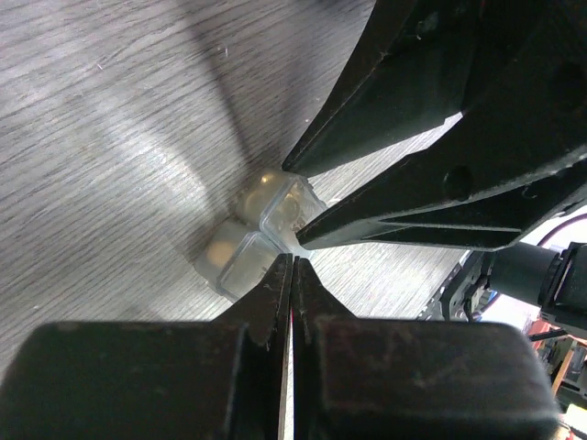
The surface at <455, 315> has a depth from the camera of 37.6 centimetres.
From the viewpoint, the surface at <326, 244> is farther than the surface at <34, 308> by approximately 3.5 centimetres.
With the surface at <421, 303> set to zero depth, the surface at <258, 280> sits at -18.5 centimetres.
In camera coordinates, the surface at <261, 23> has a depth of 13.9 centimetres.
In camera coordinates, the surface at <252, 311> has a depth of 8.7 centimetres.
